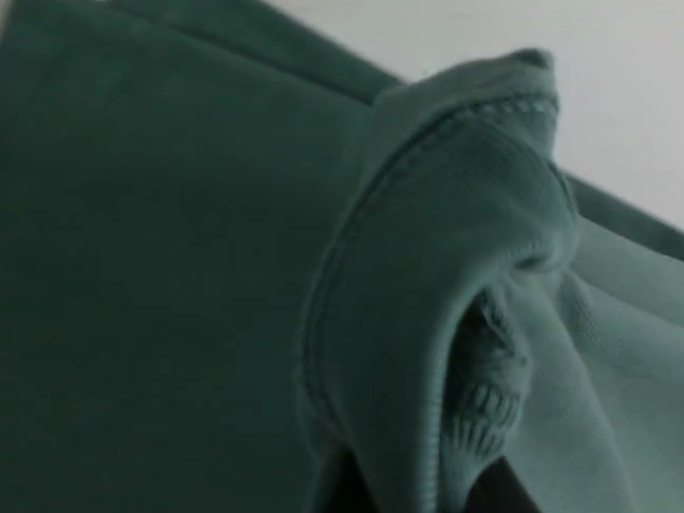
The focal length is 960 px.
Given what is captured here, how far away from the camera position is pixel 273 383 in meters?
0.36

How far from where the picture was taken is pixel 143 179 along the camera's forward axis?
15.39 inches

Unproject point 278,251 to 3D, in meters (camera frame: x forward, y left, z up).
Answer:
(0.379, 0.025, 0.002)

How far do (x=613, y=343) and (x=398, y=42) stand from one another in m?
0.16

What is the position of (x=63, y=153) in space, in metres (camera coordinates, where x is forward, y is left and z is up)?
(0.397, 0.113, 0.042)

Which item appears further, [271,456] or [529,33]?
[529,33]

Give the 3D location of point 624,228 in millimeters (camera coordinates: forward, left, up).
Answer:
(378, -113, 11)

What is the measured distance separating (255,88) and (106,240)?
0.09 metres

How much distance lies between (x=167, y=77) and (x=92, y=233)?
7.2cm

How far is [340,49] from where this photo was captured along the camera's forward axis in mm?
407

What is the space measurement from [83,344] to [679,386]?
222 millimetres

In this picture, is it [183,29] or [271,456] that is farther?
[183,29]

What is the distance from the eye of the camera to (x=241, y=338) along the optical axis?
1.212 ft

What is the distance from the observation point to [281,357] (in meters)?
0.37

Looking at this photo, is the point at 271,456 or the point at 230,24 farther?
the point at 230,24

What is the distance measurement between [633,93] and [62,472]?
0.27 m

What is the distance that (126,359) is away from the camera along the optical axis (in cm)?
36.9

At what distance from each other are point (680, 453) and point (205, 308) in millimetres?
185

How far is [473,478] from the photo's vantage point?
102 millimetres

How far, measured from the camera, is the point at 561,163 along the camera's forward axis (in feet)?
1.28

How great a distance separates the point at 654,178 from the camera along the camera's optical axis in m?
0.39
